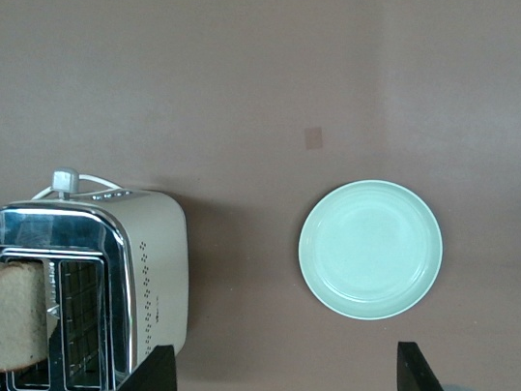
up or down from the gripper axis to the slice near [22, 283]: Down.
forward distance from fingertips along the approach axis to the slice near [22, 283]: 18.9 cm.
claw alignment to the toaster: Left by 18.4 cm and up by 1.1 cm.
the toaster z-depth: 35.8 cm.
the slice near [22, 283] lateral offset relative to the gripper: Left by 26.7 cm.
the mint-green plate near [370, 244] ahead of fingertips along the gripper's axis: 36.9 cm.
